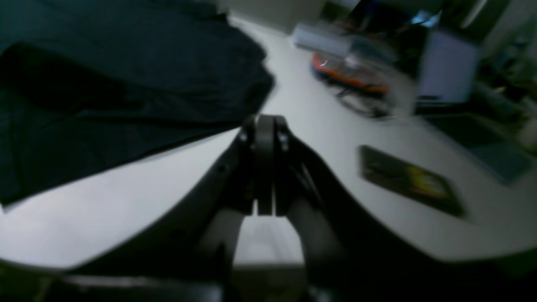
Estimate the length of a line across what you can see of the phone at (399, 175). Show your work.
Actual size ≈ 16.1 cm
Edges: (361, 160), (459, 200)
Size in pixels = √((459 − 361)² + (200 − 160)²) = 106 px
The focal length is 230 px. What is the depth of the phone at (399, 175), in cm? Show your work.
Distance from the camera = focal length × actual size / size in pixels = 230 × 16.1 / 106 = 34.9 cm
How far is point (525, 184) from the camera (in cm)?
45.2
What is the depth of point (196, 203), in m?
0.065
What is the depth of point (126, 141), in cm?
25.2
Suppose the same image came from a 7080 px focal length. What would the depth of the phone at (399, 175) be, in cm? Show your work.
Distance from the camera = focal length × actual size / size in pixels = 7080 × 16.1 / 106 = 1075.4 cm
